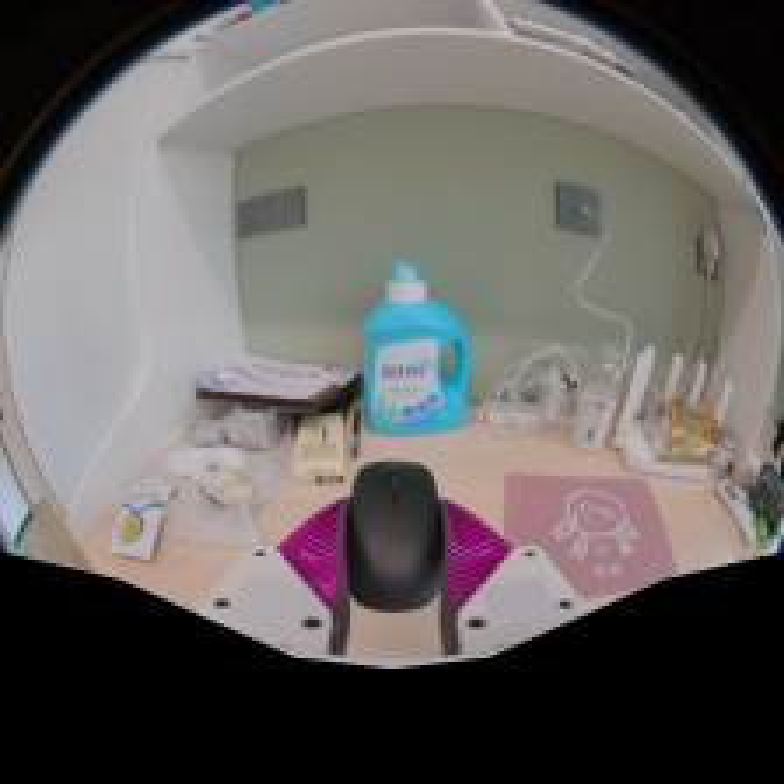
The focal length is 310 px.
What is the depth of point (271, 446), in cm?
46.6
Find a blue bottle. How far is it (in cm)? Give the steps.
Location: (407, 393)
Edge pixels: (418, 264), (418, 432)
Apparent size = 432 − 264 = 168 px
True size ≈ 26.7 cm
Distance = focal length × true size / apparent size = 310 × 26.7 / 168 = 49.3 cm
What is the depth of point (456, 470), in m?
0.433
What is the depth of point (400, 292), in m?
0.429
